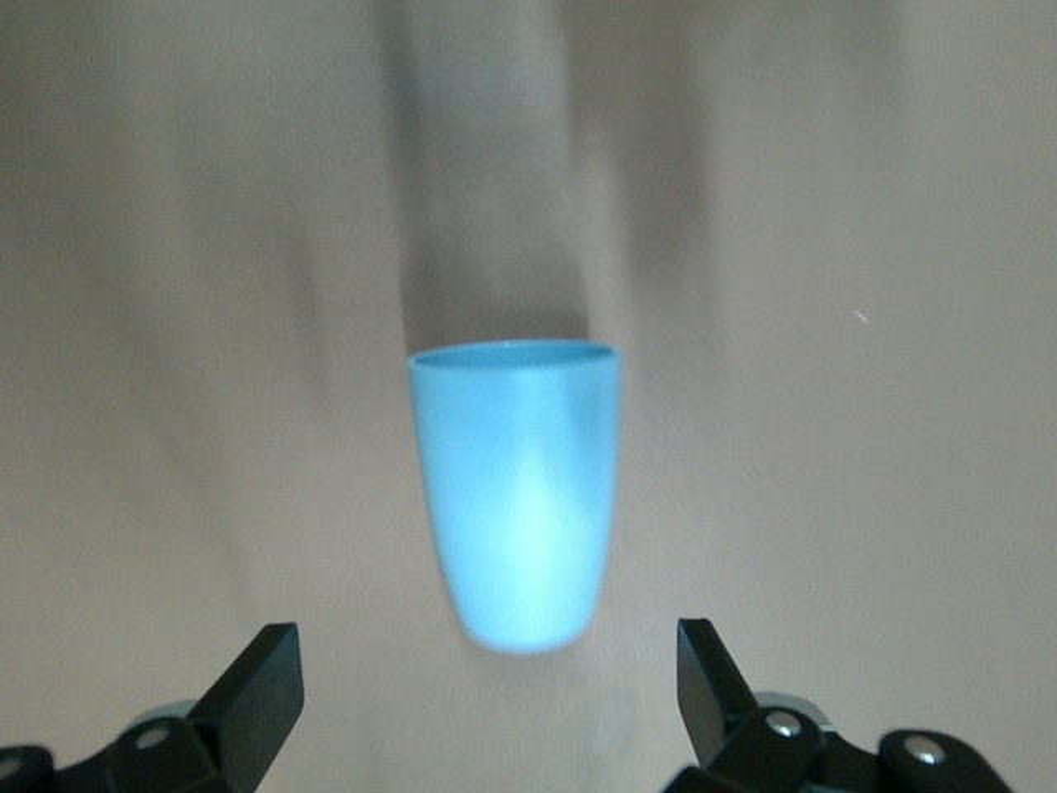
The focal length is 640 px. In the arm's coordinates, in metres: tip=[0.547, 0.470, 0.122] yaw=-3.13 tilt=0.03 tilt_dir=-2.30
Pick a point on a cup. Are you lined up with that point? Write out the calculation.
Cup: at (517, 486)
Where the gripper would land: (496, 551)
Gap right in the image ≈ 0.007 m
Gap up in the image ≈ 0.025 m
Image right, in the arm's axes = (cos(yaw), sin(yaw)) = (cos(-3.13), sin(-3.13)) = (-1.000, -0.012)
Image up, in the arm's axes = (-sin(yaw), cos(yaw)) = (0.012, -1.000)
Move = gap right × image right + gap up × image up = 0.007 × (-1.000, -0.012) + 0.025 × (0.012, -1.000) = (-0.007, -0.025) m
New position = tip + move = (0.547, 0.470) + (-0.007, -0.025) = (0.540, 0.445) m
Distance to move = √((-0.007)² + (-0.025)²) = 0.026 m
Lined up (within 0.02 m)? 0.026 ≥ 0.02, so no
